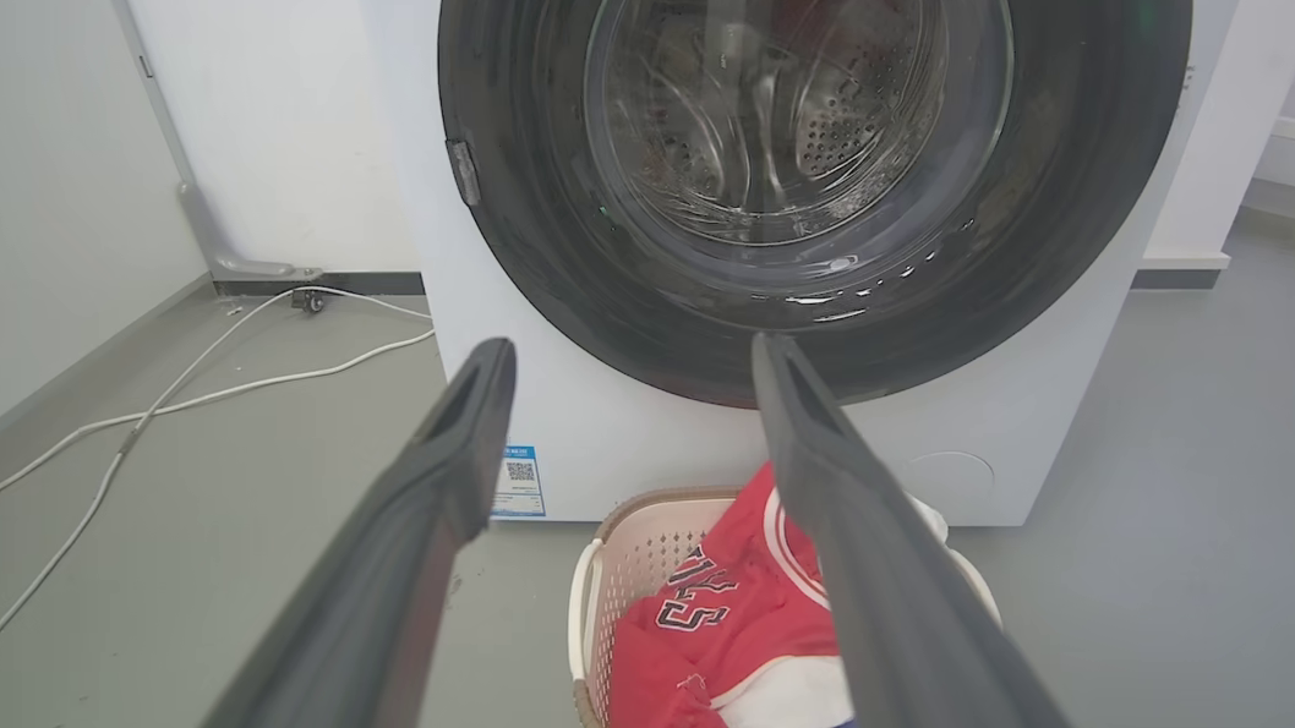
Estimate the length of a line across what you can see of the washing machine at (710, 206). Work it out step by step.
Physical size ≈ 60.0 cm
Edge pixels: (410, 206), (1159, 206)
Size in pixels = 1159 - 410 = 749 px
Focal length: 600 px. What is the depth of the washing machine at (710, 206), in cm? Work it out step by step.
Depth = focal length * physical size / size in pixels = 600 * 60.0 / 749 = 48.1 cm
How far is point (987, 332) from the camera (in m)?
0.47
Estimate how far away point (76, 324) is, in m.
0.91
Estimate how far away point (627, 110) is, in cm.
47.3
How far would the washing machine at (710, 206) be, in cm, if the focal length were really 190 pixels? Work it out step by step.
Depth = focal length * physical size / size in pixels = 190 * 60.0 / 749 = 15.2 cm
